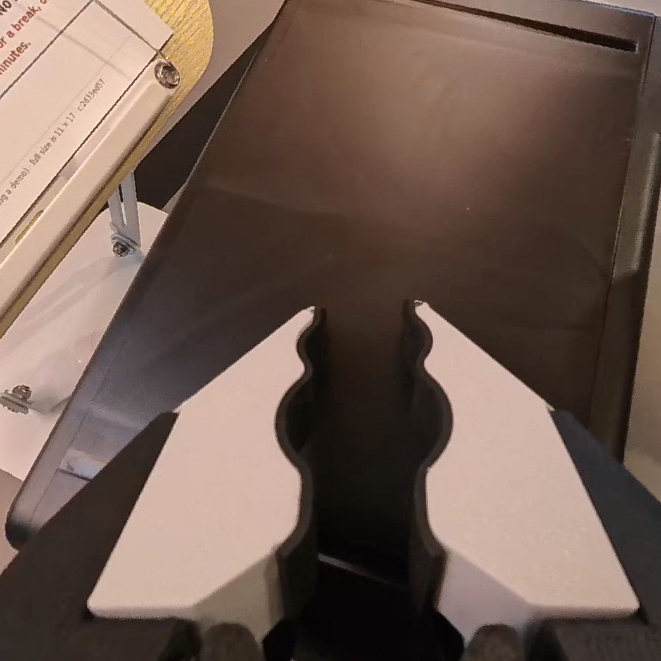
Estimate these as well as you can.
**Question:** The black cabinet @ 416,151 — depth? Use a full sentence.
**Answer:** The distance between the camera and the black cabinet @ 416,151 comes out to 18.3 centimeters.

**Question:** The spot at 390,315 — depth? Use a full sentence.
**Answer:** The distance between the camera and the spot at 390,315 comes out to 15.8 centimeters.

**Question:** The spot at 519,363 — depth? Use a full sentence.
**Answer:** The distance between the camera and the spot at 519,363 comes out to 14.8 centimeters.

